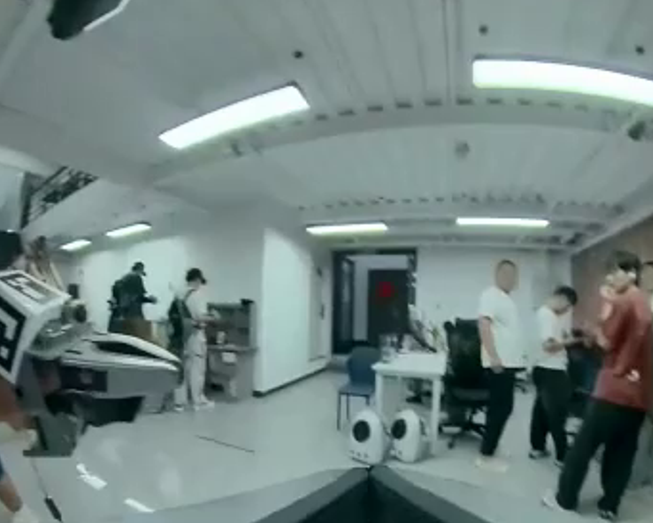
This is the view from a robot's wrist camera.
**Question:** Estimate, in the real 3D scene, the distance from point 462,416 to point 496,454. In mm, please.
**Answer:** 550 mm

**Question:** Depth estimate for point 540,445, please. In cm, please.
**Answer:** 162.0 cm

